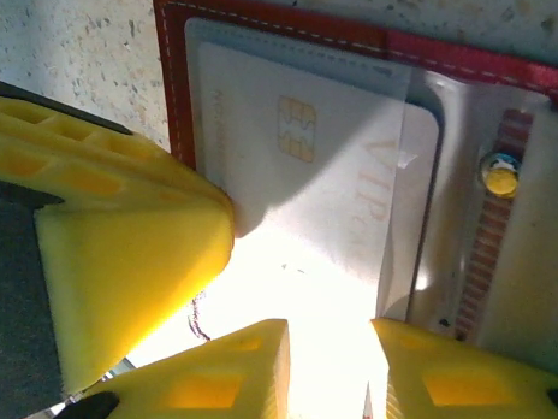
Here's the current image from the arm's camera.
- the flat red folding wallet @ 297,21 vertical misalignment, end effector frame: up by 59 millimetres
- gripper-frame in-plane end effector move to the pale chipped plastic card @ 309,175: left by 4 millimetres / up by 32 millimetres
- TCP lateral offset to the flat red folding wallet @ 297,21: left by 6 millimetres
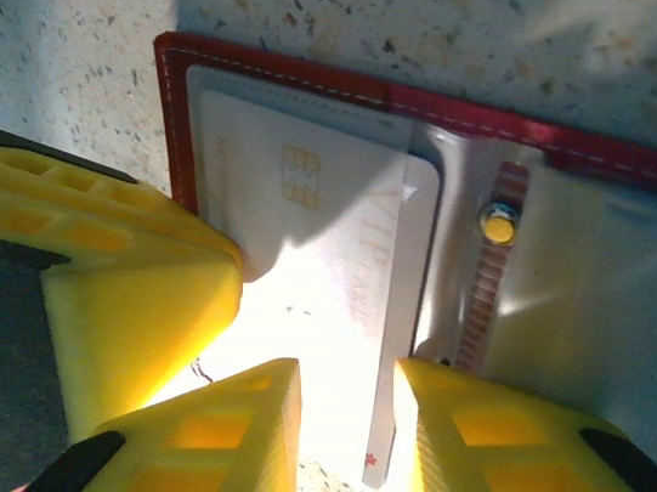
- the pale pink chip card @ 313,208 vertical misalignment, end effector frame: up by 31 millimetres
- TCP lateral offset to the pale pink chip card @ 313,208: left by 7 millimetres
